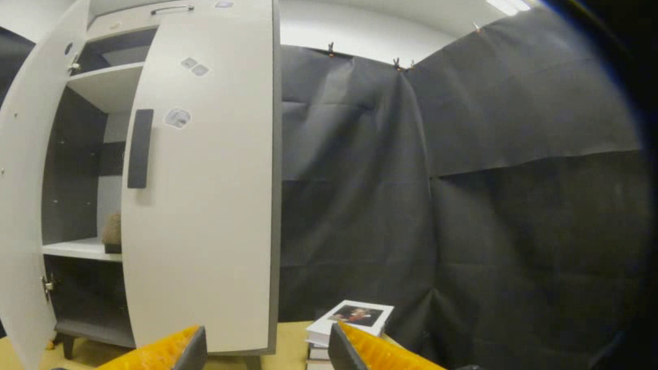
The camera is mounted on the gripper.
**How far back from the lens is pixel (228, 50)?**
About 42.4 cm.

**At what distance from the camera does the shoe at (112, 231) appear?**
About 31.6 cm.

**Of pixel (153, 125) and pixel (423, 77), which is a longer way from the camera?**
Pixel (423, 77).

